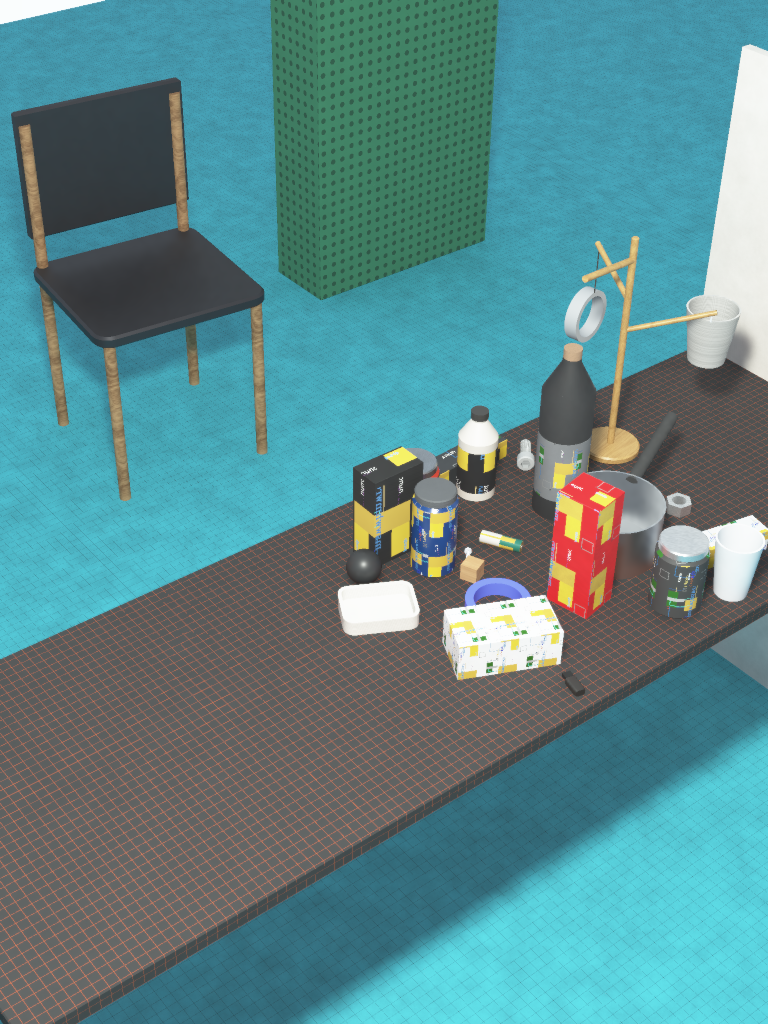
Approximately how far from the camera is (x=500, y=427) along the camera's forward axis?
13.356 ft

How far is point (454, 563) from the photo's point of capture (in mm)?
2492

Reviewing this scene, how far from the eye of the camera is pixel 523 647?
2.289 metres

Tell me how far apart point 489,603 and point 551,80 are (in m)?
4.080

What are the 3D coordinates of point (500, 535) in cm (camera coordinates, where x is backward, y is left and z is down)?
(-254.2, -19.0, 3.8)

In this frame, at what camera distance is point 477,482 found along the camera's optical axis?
2627 mm

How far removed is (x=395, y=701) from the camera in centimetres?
226.0

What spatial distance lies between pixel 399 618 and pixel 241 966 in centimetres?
77.2

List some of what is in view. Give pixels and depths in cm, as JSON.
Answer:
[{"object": "block", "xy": [472, 569], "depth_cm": 246.1}, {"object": "jar", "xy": [679, 571], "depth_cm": 235.2}]

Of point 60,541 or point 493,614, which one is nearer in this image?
point 493,614

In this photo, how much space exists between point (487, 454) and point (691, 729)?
931 millimetres

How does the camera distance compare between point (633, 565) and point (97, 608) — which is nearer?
point (633, 565)

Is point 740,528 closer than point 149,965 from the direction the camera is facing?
No

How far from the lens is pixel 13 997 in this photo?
72.89 inches

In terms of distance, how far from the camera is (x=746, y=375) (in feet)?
9.790

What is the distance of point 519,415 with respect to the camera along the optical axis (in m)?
4.117

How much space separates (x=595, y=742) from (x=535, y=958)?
0.553 meters

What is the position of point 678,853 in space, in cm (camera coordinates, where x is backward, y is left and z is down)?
(-293.5, -55.5, 64.4)
